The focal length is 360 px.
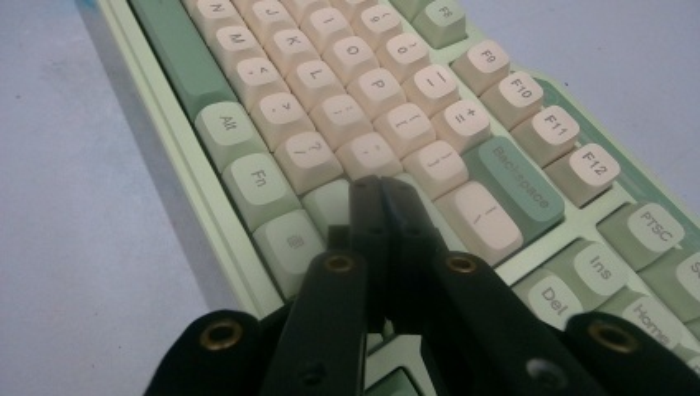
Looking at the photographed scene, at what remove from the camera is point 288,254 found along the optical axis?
10.0 cm

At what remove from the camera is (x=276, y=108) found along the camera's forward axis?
12.2 cm

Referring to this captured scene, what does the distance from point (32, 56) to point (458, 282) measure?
0.191m

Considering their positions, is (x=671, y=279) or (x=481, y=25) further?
(x=481, y=25)

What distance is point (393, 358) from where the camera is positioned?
89 mm

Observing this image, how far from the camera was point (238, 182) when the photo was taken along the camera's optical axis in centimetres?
10.8

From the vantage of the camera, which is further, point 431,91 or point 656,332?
point 431,91

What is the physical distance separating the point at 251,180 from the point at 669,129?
0.233 m

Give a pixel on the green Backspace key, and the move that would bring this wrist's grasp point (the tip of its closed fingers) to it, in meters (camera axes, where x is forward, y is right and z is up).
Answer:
(515, 183), offset (0.006, 0.046, 0.011)

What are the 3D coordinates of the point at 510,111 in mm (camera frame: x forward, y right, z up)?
(134, 60, 32)

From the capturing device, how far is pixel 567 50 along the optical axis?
0.221 m

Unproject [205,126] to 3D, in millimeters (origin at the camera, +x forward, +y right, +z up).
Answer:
(116, -47, 23)

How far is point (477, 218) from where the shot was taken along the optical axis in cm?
11.3

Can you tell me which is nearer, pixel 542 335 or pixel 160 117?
pixel 542 335

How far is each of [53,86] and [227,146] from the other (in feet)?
0.306

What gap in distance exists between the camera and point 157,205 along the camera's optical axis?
0.129 meters

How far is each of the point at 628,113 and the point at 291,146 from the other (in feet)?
0.659

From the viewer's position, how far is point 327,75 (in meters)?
0.133
